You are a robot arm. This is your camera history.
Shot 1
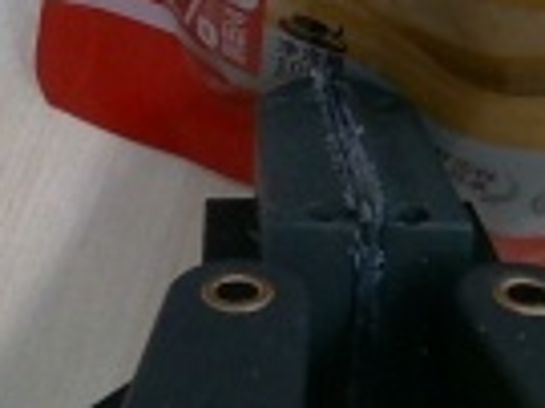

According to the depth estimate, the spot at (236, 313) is seven centimetres from the camera.
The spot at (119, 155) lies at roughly thirteen centimetres from the camera.
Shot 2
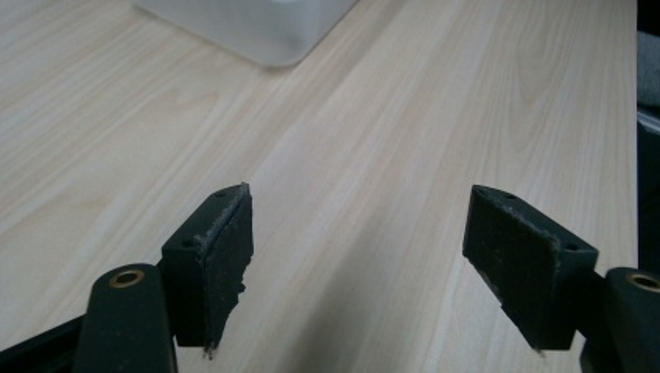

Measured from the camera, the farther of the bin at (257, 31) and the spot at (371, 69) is the spot at (371, 69).
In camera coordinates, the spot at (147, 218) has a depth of fifteen centimetres.
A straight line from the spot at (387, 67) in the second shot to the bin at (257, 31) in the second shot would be nine centimetres long.
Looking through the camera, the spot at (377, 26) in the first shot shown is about nine centimetres away.
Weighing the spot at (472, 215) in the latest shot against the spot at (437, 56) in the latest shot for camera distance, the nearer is the spot at (472, 215) in the latest shot.
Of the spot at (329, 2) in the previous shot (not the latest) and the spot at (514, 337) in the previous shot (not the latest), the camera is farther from the spot at (329, 2) in the previous shot (not the latest).
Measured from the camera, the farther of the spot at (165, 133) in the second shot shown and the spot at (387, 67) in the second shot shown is the spot at (387, 67) in the second shot shown.
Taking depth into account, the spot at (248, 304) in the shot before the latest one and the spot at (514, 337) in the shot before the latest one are two centimetres apart.
